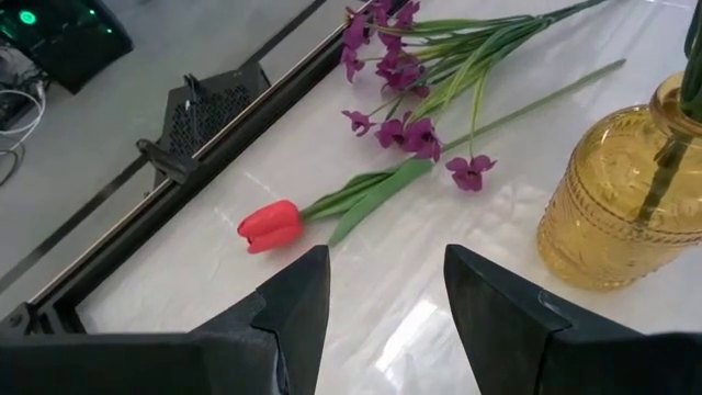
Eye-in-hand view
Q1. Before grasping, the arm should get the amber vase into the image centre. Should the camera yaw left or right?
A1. right

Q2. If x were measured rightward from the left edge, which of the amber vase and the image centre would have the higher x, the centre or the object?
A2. the object

